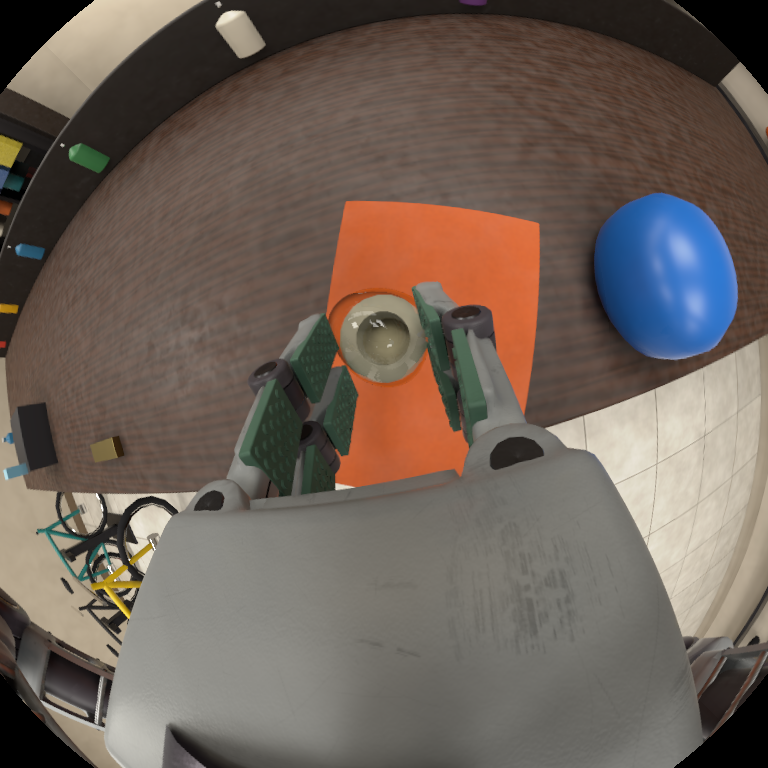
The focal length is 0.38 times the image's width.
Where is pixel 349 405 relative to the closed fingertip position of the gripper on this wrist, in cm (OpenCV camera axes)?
(-1.6, 2.0, 1.1)

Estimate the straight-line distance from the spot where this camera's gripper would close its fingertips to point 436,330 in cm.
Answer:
4.3

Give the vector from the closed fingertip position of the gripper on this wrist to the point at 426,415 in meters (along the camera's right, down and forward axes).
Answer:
(0.043, 0.041, 0.159)

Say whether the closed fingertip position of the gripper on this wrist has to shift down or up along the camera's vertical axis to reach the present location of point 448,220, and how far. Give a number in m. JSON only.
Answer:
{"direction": "up", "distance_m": 0.164}

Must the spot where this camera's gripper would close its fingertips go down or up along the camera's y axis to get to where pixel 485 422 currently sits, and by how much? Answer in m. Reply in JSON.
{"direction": "down", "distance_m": 0.017}

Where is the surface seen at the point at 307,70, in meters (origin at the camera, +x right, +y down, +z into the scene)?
(-0.201, -0.825, 0.418)

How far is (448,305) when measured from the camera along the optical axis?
9.5 centimetres

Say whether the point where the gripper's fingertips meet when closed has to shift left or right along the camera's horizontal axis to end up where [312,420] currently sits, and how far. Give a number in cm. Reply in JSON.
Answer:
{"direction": "left", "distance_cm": 2.9}

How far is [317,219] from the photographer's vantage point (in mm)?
448

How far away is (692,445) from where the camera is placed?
1187 millimetres

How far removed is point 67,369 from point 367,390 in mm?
1227

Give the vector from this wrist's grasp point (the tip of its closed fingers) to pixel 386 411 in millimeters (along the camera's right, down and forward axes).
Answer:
(3, 38, 165)

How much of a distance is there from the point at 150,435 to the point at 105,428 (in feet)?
0.903

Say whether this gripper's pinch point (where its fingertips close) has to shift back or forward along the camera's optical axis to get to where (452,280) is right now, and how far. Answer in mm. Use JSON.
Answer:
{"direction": "forward", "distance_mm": 145}

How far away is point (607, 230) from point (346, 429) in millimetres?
489

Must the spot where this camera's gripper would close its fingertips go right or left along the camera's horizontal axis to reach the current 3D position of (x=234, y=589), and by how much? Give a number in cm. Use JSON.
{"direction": "left", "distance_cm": 2.0}

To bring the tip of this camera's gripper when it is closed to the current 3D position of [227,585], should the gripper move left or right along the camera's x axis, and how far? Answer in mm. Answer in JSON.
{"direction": "left", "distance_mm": 21}

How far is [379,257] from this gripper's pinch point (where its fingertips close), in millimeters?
196

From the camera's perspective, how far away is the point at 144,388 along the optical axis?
0.538 meters

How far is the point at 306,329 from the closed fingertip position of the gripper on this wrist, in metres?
0.036
